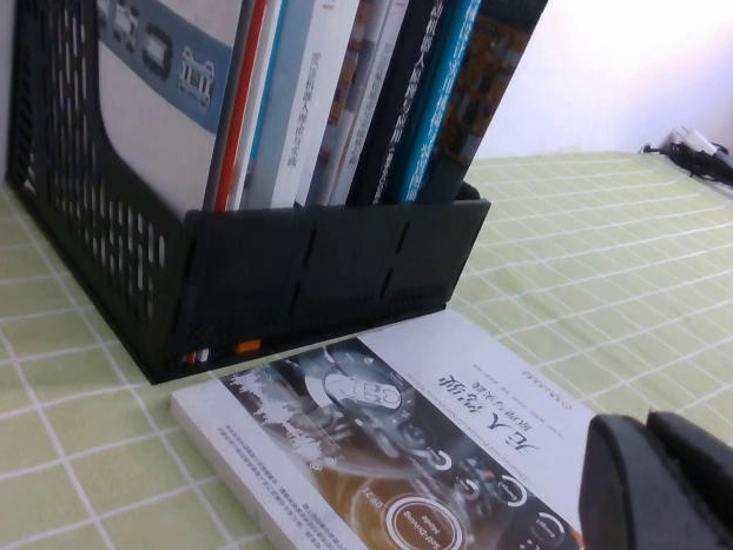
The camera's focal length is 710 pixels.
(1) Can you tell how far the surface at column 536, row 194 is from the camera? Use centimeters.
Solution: 89.4 cm
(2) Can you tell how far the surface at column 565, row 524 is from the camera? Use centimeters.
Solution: 39.1 cm
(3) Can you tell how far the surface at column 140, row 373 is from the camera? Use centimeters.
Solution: 42.3 cm
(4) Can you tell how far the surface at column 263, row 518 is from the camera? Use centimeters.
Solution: 34.8 cm
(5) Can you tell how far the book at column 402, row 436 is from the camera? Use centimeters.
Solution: 41.9 cm
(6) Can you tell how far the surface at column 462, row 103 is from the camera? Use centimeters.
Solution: 51.4 cm
